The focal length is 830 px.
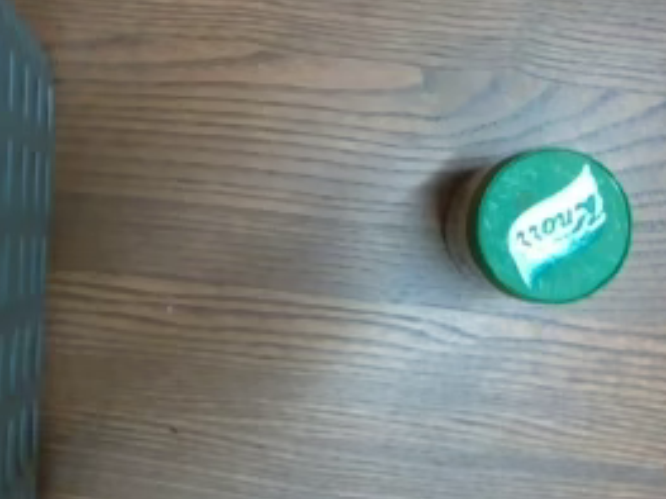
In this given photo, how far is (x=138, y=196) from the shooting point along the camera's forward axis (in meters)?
0.418

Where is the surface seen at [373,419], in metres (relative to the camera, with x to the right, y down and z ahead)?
(0.021, 0.086, 0.423)

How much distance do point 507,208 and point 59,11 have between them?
25.0cm

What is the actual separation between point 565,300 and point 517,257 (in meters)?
0.028

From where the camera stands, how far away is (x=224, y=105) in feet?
1.374

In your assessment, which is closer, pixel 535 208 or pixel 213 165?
pixel 535 208

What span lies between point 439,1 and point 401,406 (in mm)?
210

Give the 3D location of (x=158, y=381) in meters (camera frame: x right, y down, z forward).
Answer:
(-0.088, 0.066, 0.420)

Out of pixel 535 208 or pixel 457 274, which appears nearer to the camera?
pixel 535 208

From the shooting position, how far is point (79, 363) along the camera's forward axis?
1.374 feet

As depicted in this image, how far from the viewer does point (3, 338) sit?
1.010ft

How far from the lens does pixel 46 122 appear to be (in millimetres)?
373

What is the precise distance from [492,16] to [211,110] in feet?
0.504

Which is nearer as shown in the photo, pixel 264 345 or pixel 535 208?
pixel 535 208

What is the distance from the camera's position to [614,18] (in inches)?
16.66

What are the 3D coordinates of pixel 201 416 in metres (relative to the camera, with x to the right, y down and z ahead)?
(-0.066, 0.084, 0.421)

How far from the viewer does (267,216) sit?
0.420m

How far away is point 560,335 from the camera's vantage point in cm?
42.5

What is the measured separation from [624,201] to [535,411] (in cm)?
13.6

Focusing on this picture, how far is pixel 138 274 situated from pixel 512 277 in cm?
19.1

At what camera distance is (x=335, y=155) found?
1.380 ft
